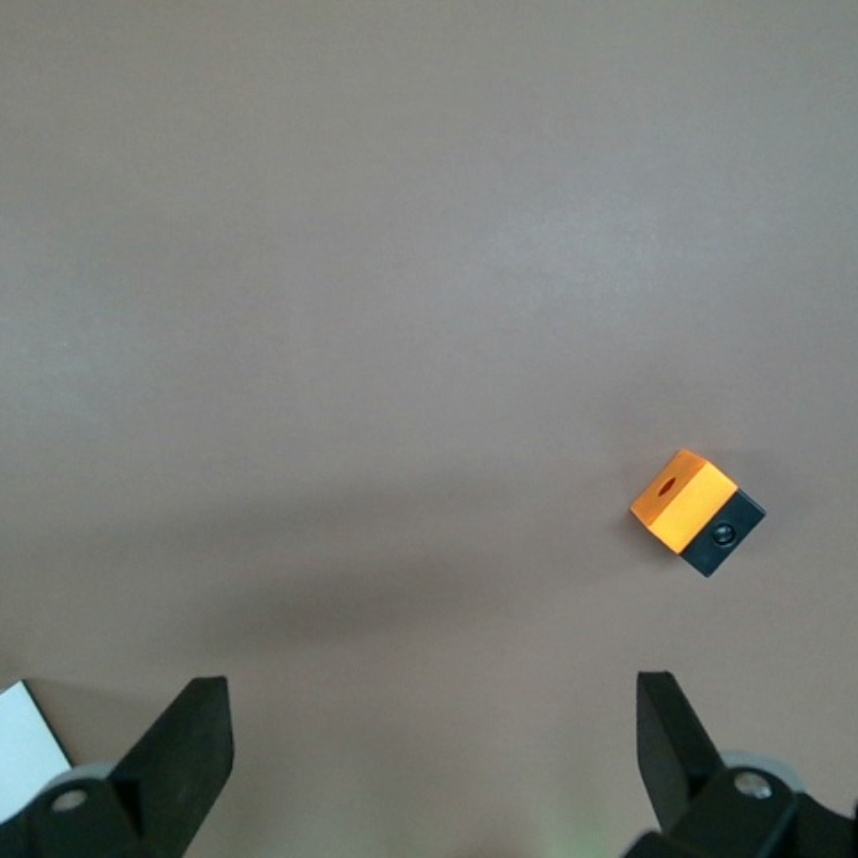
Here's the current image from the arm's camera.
- Depth of the block seen at <692, 508> from the viewer in meters?
- 0.541 meters
- 0.058 meters wide hole, the block seen at <692, 508> pass or not
Yes or no?
- No
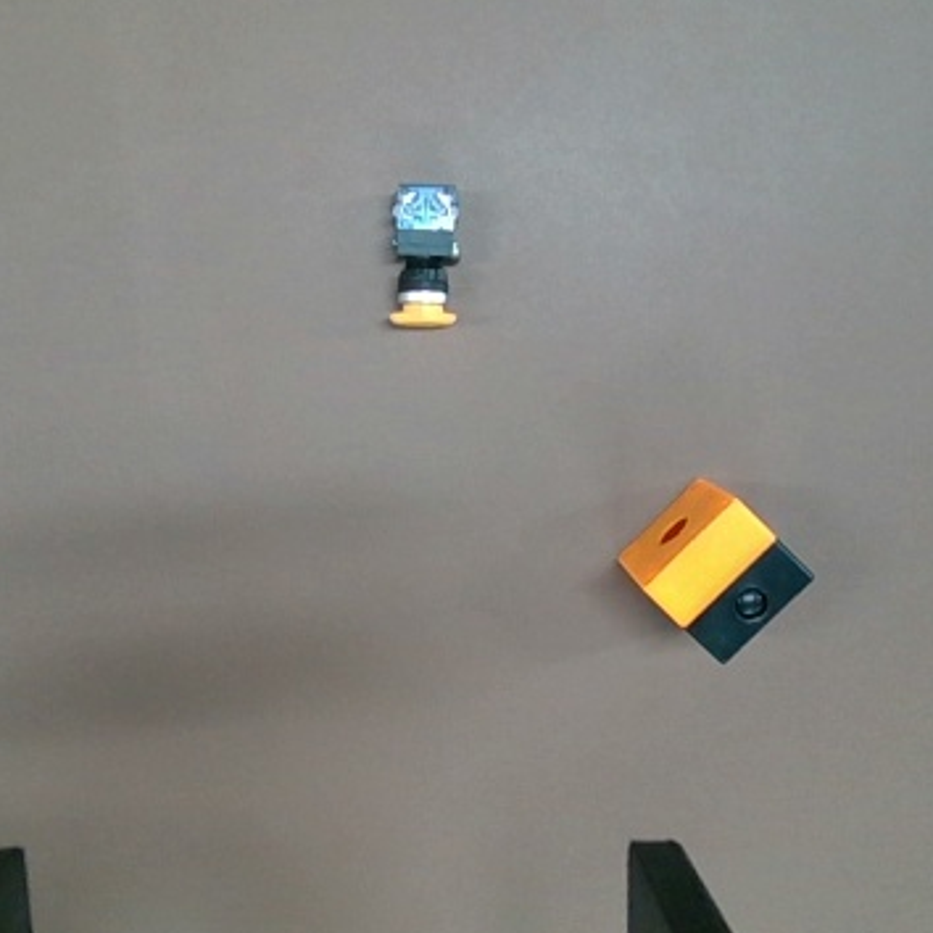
- Depth of the block seen at <715, 567> from the viewer in meters?
- 0.555 meters
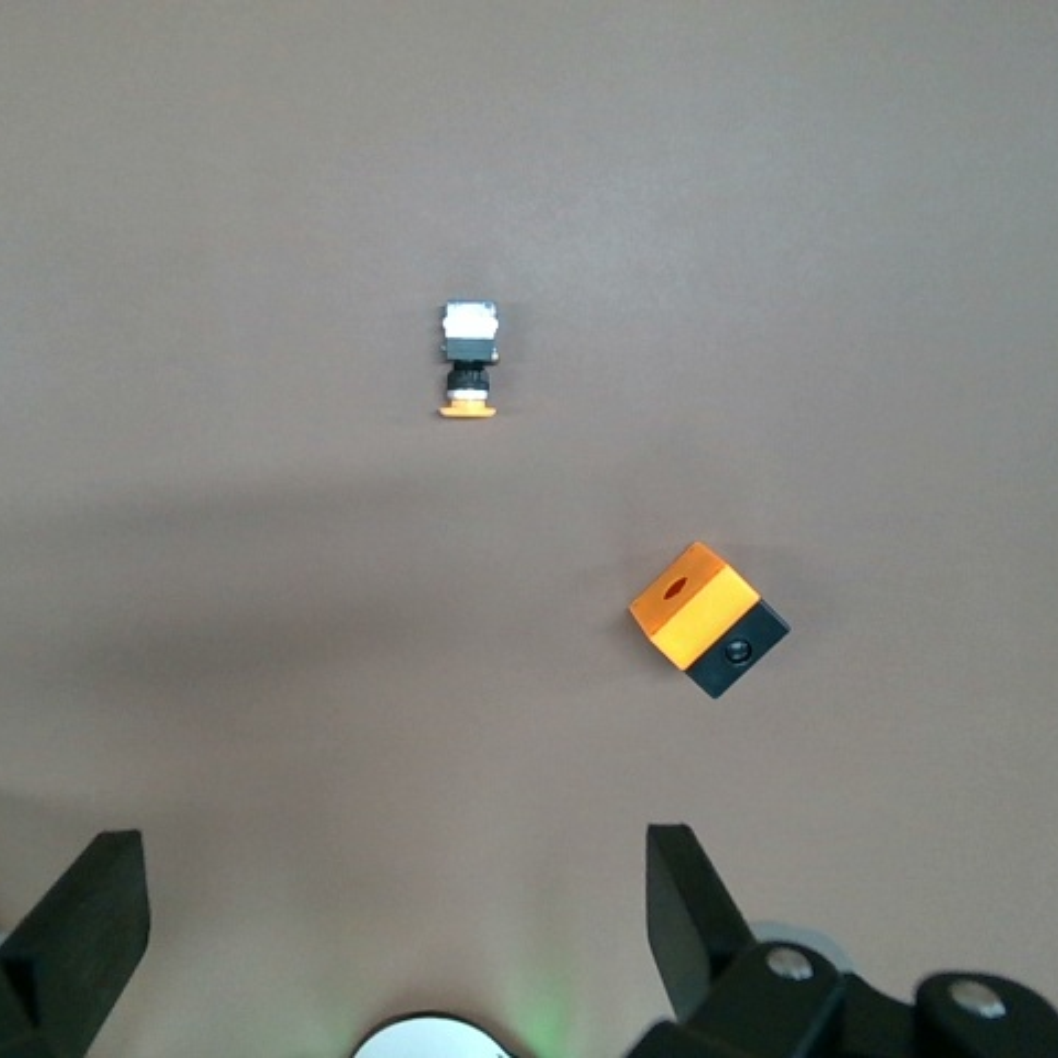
- Depth of the block seen at <708, 622> from the viewer in meters?
- 0.563 meters
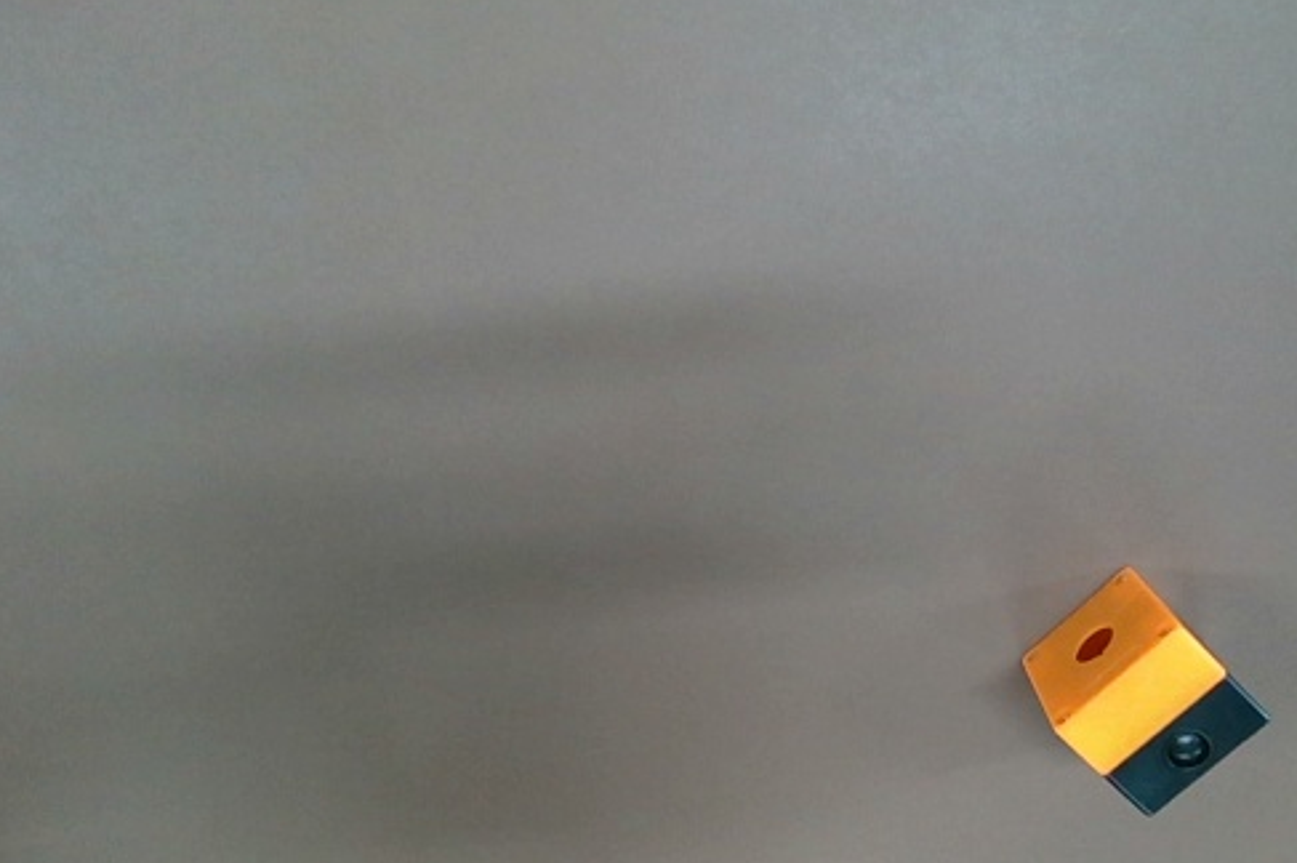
- Depth of the block from the viewer in meters?
- 0.442 meters
